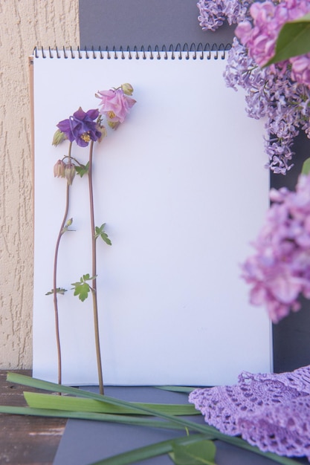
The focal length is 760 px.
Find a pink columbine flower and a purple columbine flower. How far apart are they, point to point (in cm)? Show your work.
Pink columbine flower: at (115, 105), depth ≈ 66.6 cm
Purple columbine flower: at (81, 127), depth ≈ 65.9 cm
Difference across the image ≈ 3.6 cm
Depth difference = 66.6 - 65.9 = 0.7 cm
Total distance = √(difference across the image² + depth difference²) = √(3.6² + 0.7²) = 3.7 cm
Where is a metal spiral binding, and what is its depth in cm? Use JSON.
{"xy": [140, 53], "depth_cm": 70.3}
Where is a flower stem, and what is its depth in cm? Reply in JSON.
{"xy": [95, 274], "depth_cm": 67.7}
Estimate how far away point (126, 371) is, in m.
0.687
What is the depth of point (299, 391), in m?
0.625
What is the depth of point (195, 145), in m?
0.692
